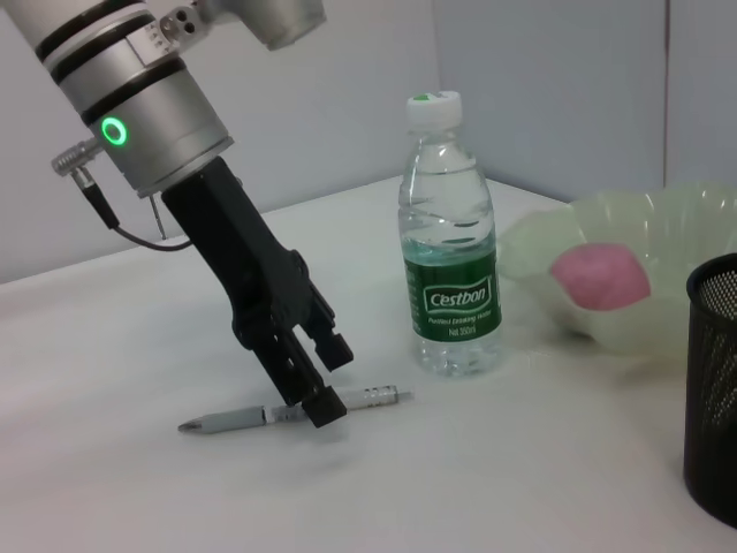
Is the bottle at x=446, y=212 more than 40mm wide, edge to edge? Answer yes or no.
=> yes
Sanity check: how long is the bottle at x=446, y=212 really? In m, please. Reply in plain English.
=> Tip to tip, the bottle at x=446, y=212 measures about 0.178m.
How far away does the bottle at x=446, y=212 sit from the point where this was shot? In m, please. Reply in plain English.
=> Measured from the camera, the bottle at x=446, y=212 is 0.414m away.
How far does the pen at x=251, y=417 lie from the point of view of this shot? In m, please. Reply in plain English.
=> The range from the camera to the pen at x=251, y=417 is 0.437m.
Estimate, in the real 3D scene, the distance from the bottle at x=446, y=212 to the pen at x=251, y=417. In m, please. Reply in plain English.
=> As the crow flies, the bottle at x=446, y=212 to the pen at x=251, y=417 is 0.175m.
